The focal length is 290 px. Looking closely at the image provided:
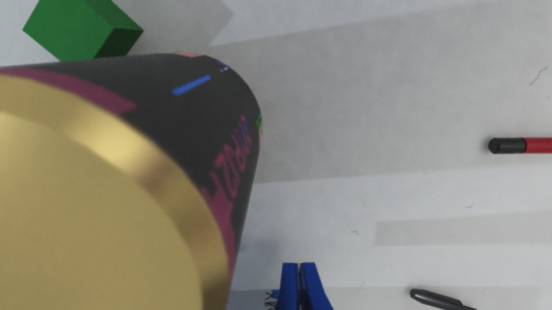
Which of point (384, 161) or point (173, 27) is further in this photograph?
point (384, 161)

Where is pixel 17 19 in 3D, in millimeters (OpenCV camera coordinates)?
(-122, -64, 138)

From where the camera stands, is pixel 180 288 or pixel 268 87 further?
pixel 268 87

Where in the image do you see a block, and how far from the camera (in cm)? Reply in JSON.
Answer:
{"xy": [82, 29], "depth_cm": 11.4}

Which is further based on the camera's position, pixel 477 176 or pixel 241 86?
pixel 477 176

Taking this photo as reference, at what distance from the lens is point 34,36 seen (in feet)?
0.379

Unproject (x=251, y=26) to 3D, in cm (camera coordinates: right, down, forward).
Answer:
(-1.2, -6.0, 13.7)

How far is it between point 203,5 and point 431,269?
20.1cm

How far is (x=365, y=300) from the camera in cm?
19.6

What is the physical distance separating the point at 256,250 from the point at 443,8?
163 millimetres

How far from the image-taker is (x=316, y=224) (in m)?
0.175

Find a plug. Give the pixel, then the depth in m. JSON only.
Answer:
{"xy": [437, 300], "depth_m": 0.185}

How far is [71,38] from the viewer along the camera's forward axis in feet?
0.379

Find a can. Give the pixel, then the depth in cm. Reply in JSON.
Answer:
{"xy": [124, 182], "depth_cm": 4.4}

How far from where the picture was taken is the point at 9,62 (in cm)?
14.5

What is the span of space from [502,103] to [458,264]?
10.2 cm

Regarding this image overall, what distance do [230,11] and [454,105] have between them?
4.72 inches

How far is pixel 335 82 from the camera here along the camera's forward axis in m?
0.145

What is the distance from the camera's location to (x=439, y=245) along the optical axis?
0.587 ft

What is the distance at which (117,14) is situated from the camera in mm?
127
